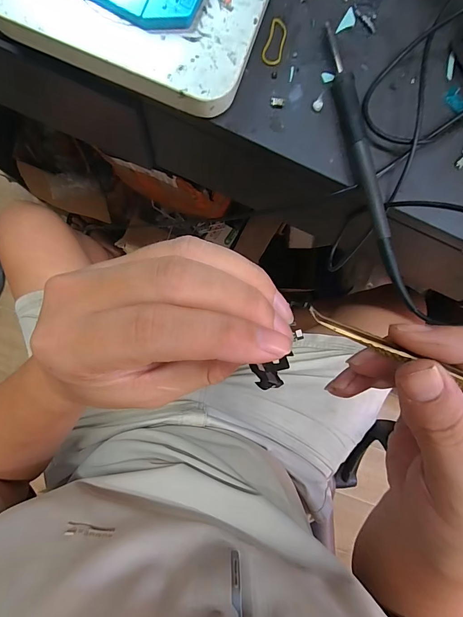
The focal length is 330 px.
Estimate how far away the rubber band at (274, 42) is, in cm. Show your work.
Edge pixels: (283, 20), (268, 66)
True span parallel to the image plane ~ 3.9 cm
Apparent span = sqrt((283 - 268)**2 + (66 - 20)**2) = 48 px
Depth = focal length * true span / apparent span = 330 * 3.9 / 48 = 26.8 cm
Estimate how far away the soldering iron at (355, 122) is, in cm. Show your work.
Edge pixels: (327, 23), (380, 239)
True span parallel to the image plane ~ 18.2 cm
Apparent span = sqrt((380 - 327)**2 + (239 - 23)**2) = 222 px
Depth = focal length * true span / apparent span = 330 * 18.2 / 222 = 27.1 cm
